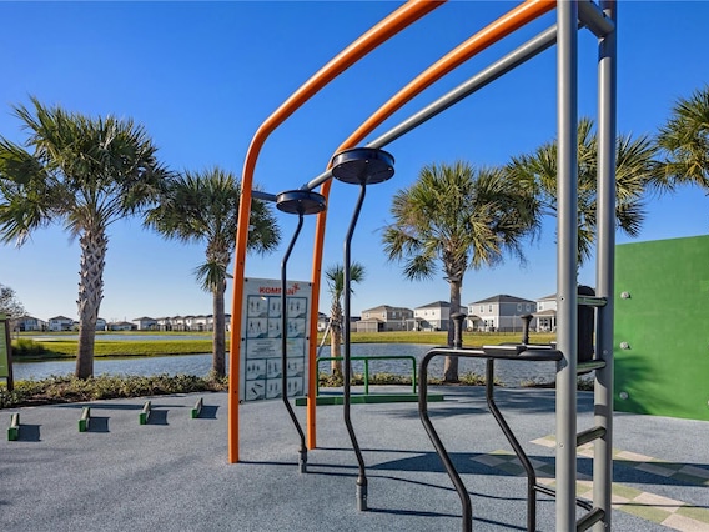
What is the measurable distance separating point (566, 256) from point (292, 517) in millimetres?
2409

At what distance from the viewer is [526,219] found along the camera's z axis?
8863 mm

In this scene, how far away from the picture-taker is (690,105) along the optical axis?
7.33 m

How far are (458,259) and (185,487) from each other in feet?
23.9

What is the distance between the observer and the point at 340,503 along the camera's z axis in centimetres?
289

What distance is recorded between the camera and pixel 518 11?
1883mm

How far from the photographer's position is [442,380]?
365 inches

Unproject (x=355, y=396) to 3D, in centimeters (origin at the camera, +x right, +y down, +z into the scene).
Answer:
(1, 211, 658)

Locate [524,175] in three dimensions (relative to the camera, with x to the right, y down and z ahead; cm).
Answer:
(368, -195, 877)

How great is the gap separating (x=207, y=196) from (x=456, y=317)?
8.50 m

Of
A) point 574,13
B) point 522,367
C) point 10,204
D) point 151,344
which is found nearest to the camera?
point 574,13

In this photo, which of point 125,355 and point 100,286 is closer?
point 100,286

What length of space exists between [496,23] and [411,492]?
3.14 metres

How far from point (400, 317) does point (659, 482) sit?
207 feet

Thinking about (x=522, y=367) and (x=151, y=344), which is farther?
(x=151, y=344)

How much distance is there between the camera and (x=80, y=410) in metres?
6.04

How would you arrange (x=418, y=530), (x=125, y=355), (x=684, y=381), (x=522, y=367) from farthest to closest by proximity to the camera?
1. (x=125, y=355)
2. (x=522, y=367)
3. (x=684, y=381)
4. (x=418, y=530)

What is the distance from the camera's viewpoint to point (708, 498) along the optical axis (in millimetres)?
2936

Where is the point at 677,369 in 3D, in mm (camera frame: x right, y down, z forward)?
(4426, 1414, 5567)

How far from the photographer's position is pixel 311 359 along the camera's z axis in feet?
13.9

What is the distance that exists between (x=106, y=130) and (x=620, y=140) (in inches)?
404

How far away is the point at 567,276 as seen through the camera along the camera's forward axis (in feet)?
4.35

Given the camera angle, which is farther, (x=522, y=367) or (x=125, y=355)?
(x=125, y=355)
